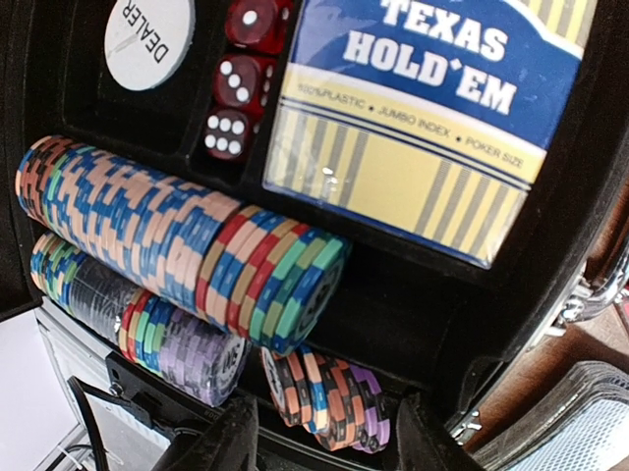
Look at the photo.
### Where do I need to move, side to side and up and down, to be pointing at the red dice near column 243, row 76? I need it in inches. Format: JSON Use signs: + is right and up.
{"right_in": -0.9, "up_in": 3.7}

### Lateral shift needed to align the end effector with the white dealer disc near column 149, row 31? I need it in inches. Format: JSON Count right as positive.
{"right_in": -2.6}

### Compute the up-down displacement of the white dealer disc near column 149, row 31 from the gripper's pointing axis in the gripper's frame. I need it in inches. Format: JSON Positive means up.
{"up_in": 4.7}

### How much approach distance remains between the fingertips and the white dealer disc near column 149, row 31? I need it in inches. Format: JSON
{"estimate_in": 2.1}

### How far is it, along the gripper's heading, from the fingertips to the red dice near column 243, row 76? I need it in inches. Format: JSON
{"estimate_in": 1.2}

